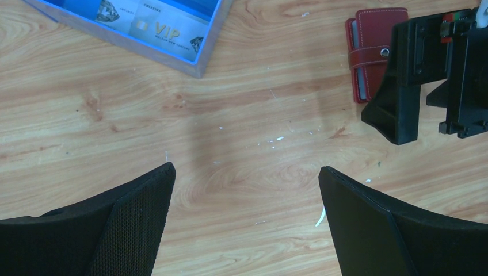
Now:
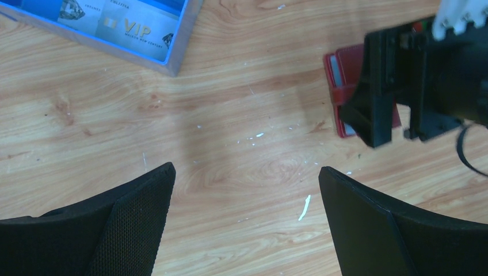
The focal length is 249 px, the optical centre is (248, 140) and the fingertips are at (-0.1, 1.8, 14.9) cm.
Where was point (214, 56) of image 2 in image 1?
[238, 60]
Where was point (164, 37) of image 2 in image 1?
[192, 40]
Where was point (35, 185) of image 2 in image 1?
[62, 177]
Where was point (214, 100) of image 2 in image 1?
[236, 102]
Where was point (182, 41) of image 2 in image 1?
[209, 44]
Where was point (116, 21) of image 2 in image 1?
[148, 24]
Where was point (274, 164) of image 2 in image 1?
[293, 168]
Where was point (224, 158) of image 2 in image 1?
[244, 160]
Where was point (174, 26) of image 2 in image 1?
[201, 29]
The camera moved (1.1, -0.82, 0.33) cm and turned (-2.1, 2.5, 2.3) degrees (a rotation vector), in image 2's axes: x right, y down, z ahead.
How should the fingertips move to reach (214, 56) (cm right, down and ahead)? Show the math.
Match in image 1: (238, 60)
Lens distortion: small
Without the rotation = (238, 60) rotated by (2.1, -2.5, -2.3) degrees = (223, 50)
Shift in x = 223 − 214 = 9 px, too small to triangulate
Depth by eye ≈ 28.0 cm
Right of the camera = (x − centre x) × depth / focal length = (214 − 248) × 28.0 / 249 = -3.8 cm
Down from the camera = (y − centre y) × depth / focal length = (56 − 140) × 28.0 / 249 = -9.4 cm
Offset = (right, down, depth) − fingertips = (-3.8, -9.4, 28.0) − (-0.1, 1.8, 14.9) = (-3.7, -11.2, 13.1) cm
If I closed now, would that point be between the fingertips? no
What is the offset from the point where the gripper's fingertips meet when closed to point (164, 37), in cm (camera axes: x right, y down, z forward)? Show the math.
Match in image 1: (192, 40)
Lens distortion: small, but the parallax is too slight for a reliable depth
Depth by eye ≈ 26.2 cm
Right of the camera ≈ -8.9 cm
Down from the camera ≈ -11.0 cm
Offset = (right, down, depth) − fingertips = (-8.9, -11.0, 26.2) − (-0.1, 1.8, 14.9) = (-8.8, -12.8, 11.3) cm
If I closed now, would that point be between the fingertips? no
